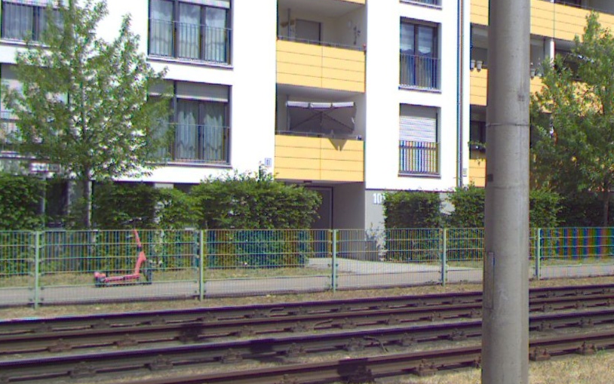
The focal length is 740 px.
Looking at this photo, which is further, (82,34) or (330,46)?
(330,46)

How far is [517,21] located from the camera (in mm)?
5539

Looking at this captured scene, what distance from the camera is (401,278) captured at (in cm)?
1436

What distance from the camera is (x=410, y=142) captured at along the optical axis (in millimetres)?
24475

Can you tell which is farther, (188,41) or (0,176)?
(188,41)

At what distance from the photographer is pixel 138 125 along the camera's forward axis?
17611mm

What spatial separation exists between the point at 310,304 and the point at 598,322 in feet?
14.8

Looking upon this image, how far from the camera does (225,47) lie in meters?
21.7

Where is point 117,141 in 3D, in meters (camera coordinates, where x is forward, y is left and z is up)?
(17.19, 4.22, 1.09)

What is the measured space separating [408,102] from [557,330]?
1667 centimetres

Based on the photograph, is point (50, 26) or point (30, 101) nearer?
point (30, 101)

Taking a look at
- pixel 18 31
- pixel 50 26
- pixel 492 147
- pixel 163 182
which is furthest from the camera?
pixel 163 182

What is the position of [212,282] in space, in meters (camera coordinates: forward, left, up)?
(13.65, 1.69, -1.58)

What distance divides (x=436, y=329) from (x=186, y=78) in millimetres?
13712

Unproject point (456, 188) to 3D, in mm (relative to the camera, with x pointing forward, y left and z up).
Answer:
(21388, -4403, 84)

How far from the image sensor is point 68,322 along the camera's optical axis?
408 inches

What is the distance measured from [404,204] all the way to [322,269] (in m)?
5.85

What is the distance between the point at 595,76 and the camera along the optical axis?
977 inches

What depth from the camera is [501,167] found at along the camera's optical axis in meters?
5.49

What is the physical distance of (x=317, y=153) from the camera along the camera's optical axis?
74.9 feet

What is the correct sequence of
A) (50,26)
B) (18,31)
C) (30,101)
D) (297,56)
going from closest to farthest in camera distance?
(30,101) < (50,26) < (18,31) < (297,56)

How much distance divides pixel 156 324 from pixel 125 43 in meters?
9.32

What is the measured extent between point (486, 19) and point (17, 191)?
13.1 meters
